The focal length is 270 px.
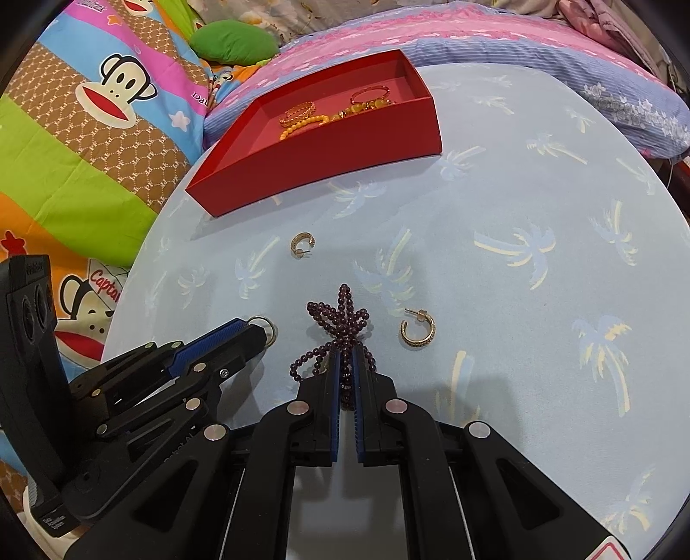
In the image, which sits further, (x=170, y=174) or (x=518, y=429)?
(x=170, y=174)

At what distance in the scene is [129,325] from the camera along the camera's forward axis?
24.7 centimetres

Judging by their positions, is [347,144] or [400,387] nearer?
[400,387]

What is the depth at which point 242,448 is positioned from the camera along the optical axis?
6.5cm

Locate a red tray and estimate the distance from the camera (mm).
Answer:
(323, 146), 185 mm

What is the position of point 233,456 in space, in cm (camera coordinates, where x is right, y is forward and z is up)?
(-3.2, 6.1, -4.8)

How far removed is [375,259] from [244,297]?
3.92 inches

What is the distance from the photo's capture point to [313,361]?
143mm

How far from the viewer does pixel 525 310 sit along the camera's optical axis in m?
0.112

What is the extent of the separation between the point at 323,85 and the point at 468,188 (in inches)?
12.30

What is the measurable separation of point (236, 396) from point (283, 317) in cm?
6.0

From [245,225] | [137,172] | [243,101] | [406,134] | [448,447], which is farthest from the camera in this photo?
[243,101]

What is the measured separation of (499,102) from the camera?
0.195 metres

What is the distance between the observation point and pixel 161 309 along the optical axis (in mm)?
228

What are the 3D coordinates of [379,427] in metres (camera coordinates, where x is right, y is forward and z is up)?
(0.010, 0.073, -0.042)

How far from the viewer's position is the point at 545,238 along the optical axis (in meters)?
0.123

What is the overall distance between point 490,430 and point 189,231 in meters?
0.334

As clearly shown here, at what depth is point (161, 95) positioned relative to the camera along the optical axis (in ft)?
1.180
